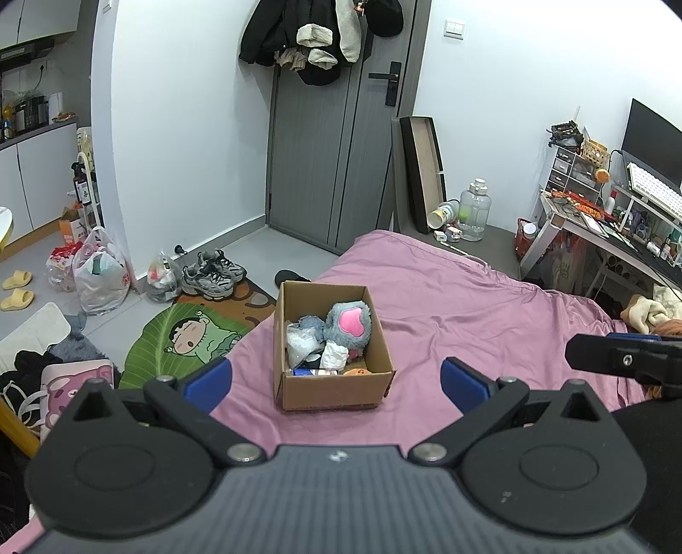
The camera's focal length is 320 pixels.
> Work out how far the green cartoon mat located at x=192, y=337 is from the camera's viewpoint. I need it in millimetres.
~1138 millimeters
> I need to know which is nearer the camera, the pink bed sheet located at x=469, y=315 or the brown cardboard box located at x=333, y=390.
the brown cardboard box
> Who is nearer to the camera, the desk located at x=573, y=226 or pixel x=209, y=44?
the desk located at x=573, y=226
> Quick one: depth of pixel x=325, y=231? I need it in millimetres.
~1782 millimeters
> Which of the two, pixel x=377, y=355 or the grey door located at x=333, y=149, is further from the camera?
the grey door located at x=333, y=149
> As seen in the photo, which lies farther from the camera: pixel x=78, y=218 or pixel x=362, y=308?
pixel x=78, y=218
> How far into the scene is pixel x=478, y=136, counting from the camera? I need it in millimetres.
~1144 millimeters
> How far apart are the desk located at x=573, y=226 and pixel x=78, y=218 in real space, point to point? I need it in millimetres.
~2163 millimeters
